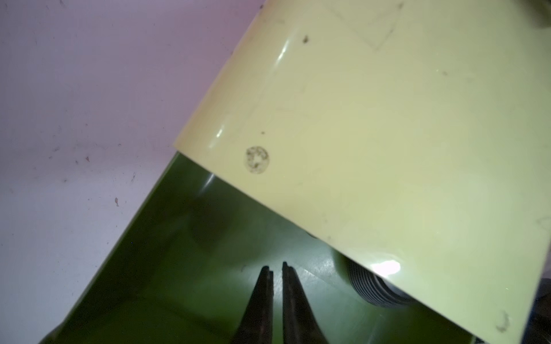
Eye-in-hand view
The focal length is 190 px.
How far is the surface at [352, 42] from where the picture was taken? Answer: 7.8 cm
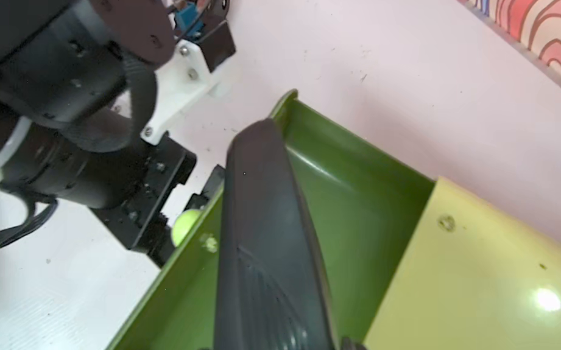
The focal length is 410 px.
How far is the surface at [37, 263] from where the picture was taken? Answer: 43.4 cm
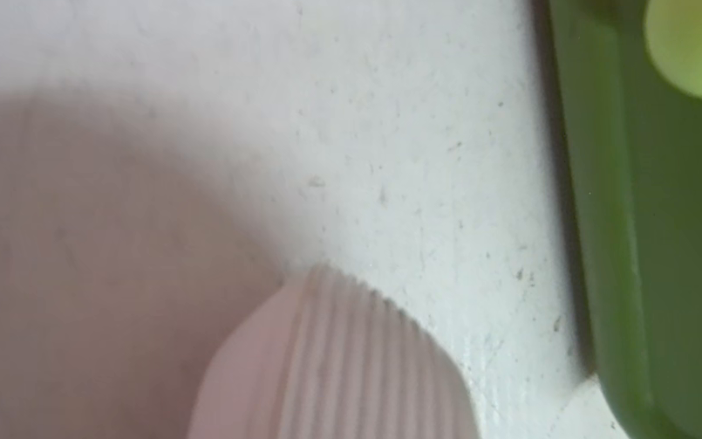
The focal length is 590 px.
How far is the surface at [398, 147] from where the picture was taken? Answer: 10.2 cm
